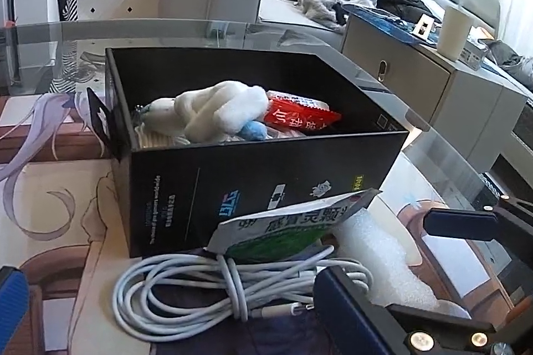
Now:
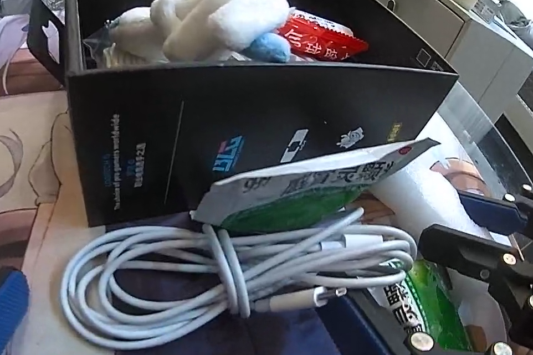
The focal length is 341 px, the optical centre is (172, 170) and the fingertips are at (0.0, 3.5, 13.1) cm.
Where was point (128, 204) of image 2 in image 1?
[159, 240]
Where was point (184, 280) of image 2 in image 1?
[201, 294]
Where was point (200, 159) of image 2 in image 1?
[210, 207]
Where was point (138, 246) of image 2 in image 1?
[170, 268]
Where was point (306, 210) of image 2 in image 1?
[286, 244]
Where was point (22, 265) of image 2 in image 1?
[80, 284]
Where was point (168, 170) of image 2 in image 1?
[188, 215]
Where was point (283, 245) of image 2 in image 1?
[273, 272]
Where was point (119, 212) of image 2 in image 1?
[152, 246]
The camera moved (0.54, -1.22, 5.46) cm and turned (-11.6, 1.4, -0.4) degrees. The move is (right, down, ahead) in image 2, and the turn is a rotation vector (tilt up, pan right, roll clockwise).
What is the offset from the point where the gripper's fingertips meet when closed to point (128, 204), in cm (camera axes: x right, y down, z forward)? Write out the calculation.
Same point in image 1: (159, 240)
Lens distortion: small
With the camera's turn undone = (159, 240) rotated by (11.6, -1.4, 0.4) degrees = (151, 170)
Disparity in y = 170 - 204 = -34 px
Pixels from centre = 170 - 170 = 0 px
Depth = (focal length · move down - pixels from centre · move ahead) / disparity = (341 · (-1.22) - 0 · 5.46) / (-34) = (-416.02 - 0) / (-34) = -416.02 / (-34) = 12.2 cm
Right of the camera = (x - centre x) · depth / focal length = (128 - 172) · 12.2 / 341 = -1.6 cm
Down from the camera = (y - centre y) · depth / focal length = (204 - 170) · 12.2 / 341 = 1.2 cm
Offset = (right, down, depth) - fingertips = (-1.6, 1.2, 12.2) - (0.0, 3.5, 13.1) = (-1.6, -2.3, -0.9) cm
Between the fingers? no
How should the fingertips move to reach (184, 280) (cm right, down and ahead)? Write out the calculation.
Same point in image 1: (201, 294)
Lens distortion: small
With the camera's turn undone = (201, 294) rotated by (11.6, -1.4, 0.4) degrees = (191, 220)
Disparity in y = 220 - 280 = -60 px
Pixels from centre = 220 - 170 = 50 px
Depth = (focal length · move down - pixels from centre · move ahead) / disparity = (341 · (-1.22) - 50 · 5.46) / (-60) = (-416.02 - 273) / (-60) = -689.02 / (-60) = 11.5 cm
Right of the camera ≈ 0.4 cm
Down from the camera ≈ 3.9 cm
Offset = (right, down, depth) - fingertips = (0.4, 3.9, 11.5) - (0.0, 3.5, 13.1) = (0.4, 0.4, -1.6) cm
Between the fingers? yes
